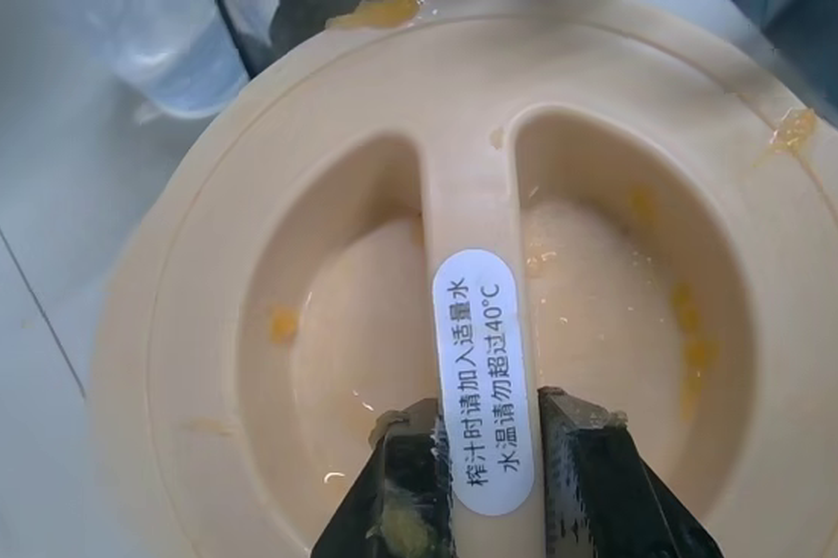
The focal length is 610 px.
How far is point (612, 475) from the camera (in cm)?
7.4
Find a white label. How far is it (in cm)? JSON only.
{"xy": [475, 295], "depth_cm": 9.8}
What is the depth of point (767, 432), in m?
0.100
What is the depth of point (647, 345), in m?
0.118
